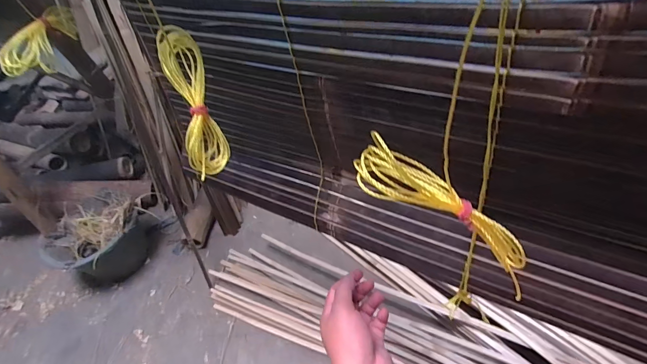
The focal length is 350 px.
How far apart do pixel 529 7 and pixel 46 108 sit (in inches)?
82.01

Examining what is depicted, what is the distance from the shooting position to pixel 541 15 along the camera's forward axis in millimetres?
181

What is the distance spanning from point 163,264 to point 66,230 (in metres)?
0.315

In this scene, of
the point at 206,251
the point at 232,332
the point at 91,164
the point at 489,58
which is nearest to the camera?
the point at 489,58

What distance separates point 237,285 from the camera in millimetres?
936

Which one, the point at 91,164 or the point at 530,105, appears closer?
the point at 530,105

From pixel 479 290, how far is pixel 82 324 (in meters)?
1.035

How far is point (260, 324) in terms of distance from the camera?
0.853 m

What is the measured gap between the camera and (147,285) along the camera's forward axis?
987 mm

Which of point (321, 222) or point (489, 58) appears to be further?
point (321, 222)

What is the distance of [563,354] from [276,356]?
1.823ft

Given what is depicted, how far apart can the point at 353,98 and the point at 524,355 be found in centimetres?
62.8

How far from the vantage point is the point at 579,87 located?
0.634ft

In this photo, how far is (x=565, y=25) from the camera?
0.178m

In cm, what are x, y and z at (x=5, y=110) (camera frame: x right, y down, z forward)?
(-176.2, -39.4, 190.0)

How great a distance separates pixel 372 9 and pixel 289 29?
7.5 cm

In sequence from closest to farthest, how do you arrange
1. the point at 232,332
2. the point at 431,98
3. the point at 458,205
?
the point at 458,205
the point at 431,98
the point at 232,332

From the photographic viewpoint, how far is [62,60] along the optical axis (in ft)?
3.349

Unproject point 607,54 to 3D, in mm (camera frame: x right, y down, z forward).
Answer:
(141, -63, 177)

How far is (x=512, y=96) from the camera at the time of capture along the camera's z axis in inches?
8.54

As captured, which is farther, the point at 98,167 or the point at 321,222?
the point at 98,167

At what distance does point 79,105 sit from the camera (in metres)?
1.329

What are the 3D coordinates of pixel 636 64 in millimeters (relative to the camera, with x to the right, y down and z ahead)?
(152, -57, 174)
